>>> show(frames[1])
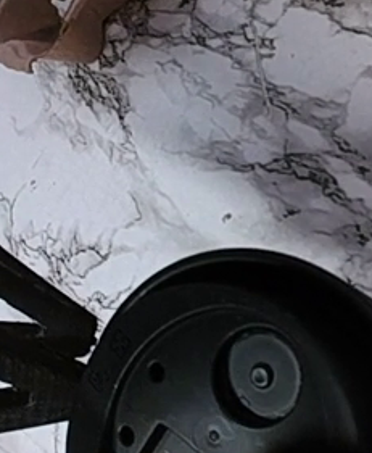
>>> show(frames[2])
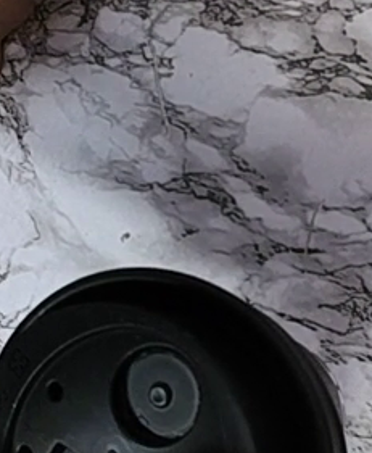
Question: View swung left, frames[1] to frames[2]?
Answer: no

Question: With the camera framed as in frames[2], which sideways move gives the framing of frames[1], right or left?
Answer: left

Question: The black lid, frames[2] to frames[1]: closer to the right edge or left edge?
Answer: right edge

